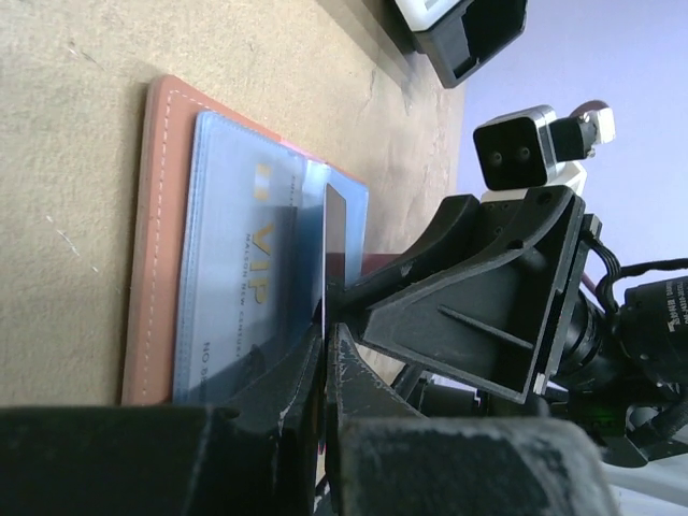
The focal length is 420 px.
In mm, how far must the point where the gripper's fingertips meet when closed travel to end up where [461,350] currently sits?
58

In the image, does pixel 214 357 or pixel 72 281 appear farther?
pixel 214 357

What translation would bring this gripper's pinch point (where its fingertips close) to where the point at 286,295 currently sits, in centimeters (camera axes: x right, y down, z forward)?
(-1.5, -1.2, 0.9)

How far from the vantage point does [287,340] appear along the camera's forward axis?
0.535 feet

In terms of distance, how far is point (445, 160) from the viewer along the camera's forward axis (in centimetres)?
53.1

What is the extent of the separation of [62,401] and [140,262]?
3.3 centimetres

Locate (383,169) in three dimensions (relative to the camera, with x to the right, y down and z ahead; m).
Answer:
(0.023, -0.062, 0.282)

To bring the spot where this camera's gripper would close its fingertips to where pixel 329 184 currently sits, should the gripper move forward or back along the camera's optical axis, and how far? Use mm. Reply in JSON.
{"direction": "forward", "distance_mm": 33}

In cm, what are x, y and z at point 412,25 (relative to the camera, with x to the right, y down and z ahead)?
(3.2, -12.2, 21.4)

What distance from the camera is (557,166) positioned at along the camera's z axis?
23.6 centimetres

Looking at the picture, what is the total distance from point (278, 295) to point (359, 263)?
0.078 m

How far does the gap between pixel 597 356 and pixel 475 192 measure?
1.484 ft

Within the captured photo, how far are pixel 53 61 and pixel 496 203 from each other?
0.206 metres

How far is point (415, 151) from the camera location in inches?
14.49

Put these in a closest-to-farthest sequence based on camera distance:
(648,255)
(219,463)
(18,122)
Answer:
(219,463), (18,122), (648,255)

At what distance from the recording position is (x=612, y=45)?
1.903 feet

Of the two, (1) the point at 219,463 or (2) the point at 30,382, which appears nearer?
(1) the point at 219,463

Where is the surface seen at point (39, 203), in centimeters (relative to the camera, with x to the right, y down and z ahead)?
(-5.9, -1.1, 7.8)

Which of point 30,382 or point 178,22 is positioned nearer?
point 30,382

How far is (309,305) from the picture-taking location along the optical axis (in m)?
0.180

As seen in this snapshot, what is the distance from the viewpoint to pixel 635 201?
1.926ft

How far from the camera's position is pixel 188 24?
0.107m

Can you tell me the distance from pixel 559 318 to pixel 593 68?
0.564 m

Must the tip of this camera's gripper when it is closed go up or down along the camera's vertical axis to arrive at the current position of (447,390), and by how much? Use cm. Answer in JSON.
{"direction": "down", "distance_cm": 10.8}

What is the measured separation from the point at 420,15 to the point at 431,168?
251mm

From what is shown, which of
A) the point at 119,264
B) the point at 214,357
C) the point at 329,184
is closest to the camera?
the point at 119,264

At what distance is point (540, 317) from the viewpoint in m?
0.175
